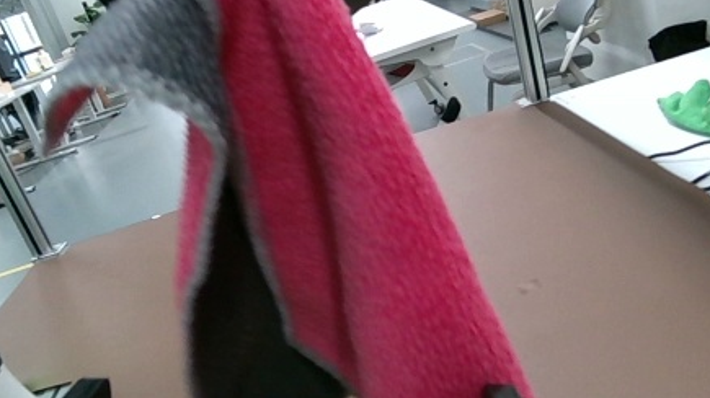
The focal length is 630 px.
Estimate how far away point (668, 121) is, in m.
1.10
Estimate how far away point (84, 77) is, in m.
0.13
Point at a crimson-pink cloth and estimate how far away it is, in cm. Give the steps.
Pixel: (355, 232)
Edge pixels: (260, 260), (433, 179)
Apparent span = √((433 − 260)² + (260 − 179)²) = 191 px
Physical span ≈ 5.0 cm
Distance from the camera = focal length × physical span / apparent span = 630 × 5.0 / 191 = 16.5 cm
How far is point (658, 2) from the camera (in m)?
2.52
